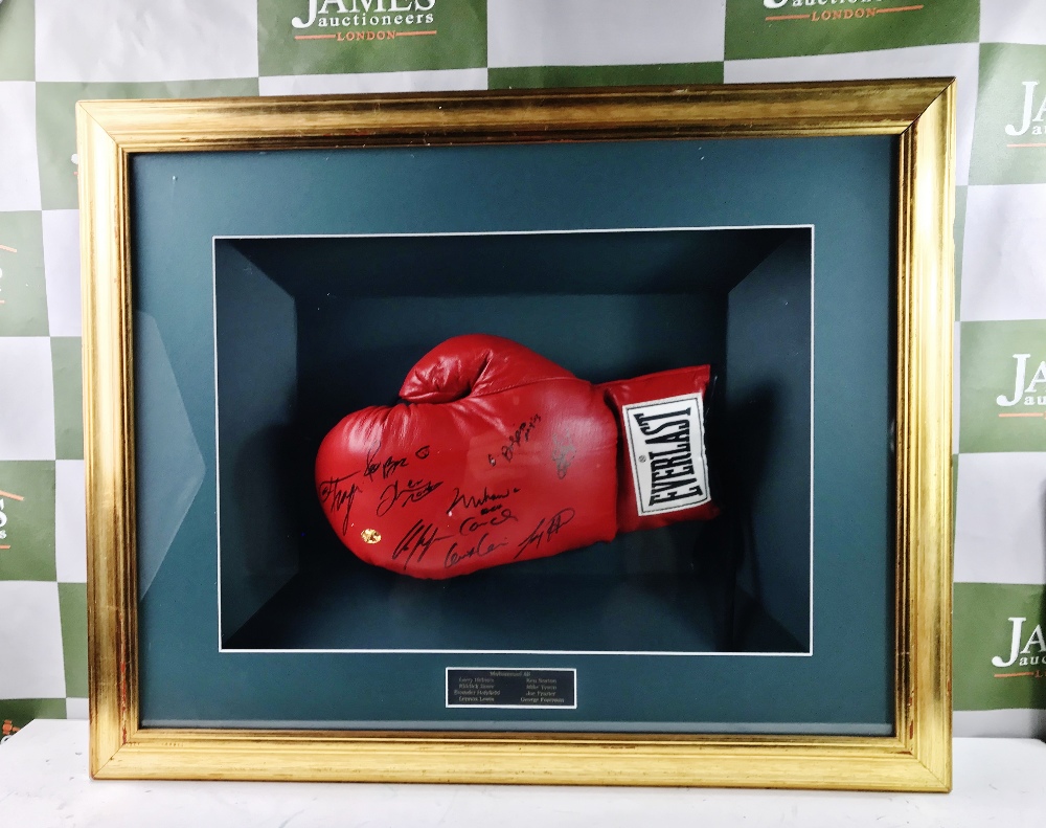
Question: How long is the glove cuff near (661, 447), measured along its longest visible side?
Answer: 121 mm end to end.

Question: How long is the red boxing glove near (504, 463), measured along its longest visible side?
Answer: 300 mm end to end.

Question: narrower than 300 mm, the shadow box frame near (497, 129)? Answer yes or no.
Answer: No

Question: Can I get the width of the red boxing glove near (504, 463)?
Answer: The red boxing glove near (504, 463): about 174 mm.

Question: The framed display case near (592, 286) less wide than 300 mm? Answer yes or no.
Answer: No

